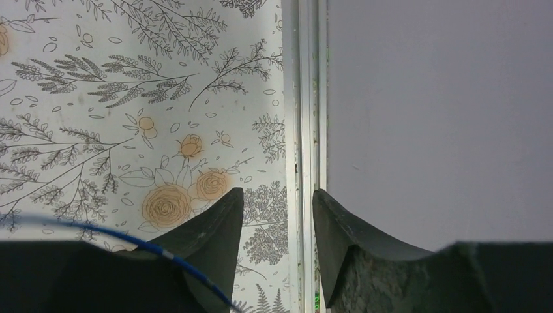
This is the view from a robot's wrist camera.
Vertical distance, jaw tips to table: 11.3 cm.
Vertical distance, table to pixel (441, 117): 10.6 cm.
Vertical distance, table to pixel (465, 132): 12.4 cm.
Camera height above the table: 24.3 cm.
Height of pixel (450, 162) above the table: 11.6 cm.
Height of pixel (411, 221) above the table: 8.8 cm.
